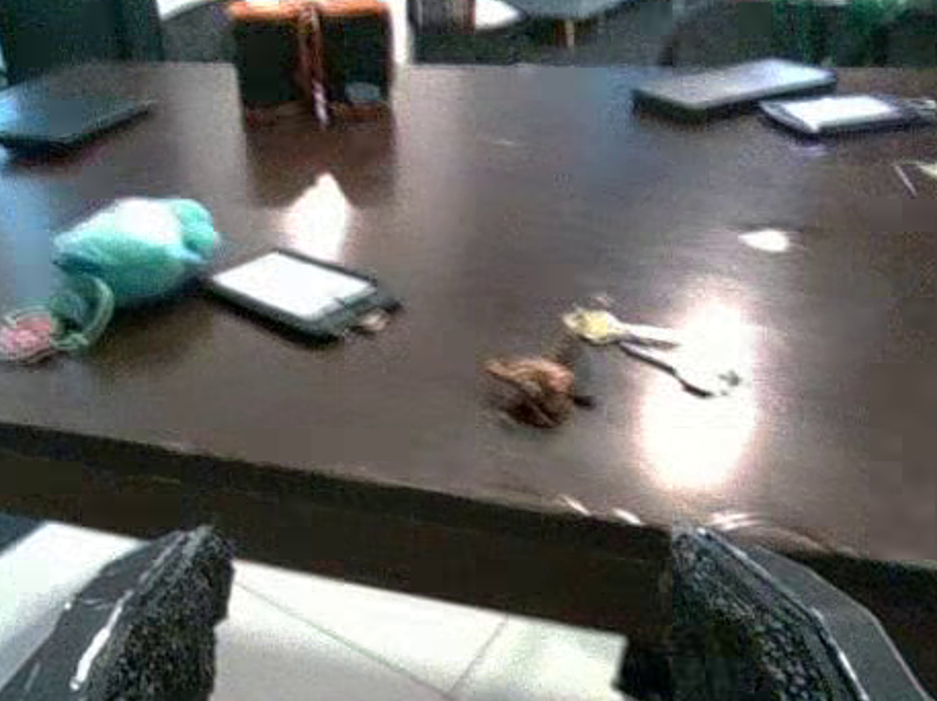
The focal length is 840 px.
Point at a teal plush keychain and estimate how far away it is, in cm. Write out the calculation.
Location: (128, 257)
Opposite edges: (70, 228), (119, 309)
Span in the image = √((119 - 70)² + (309 - 228)²) = 95 px
True span ≈ 4.8 cm
Distance = focal length · true span / span in the image = 840 · 4.8 / 95 = 42.4 cm
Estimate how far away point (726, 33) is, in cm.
102.1
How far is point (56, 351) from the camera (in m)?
0.419
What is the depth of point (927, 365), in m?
0.348
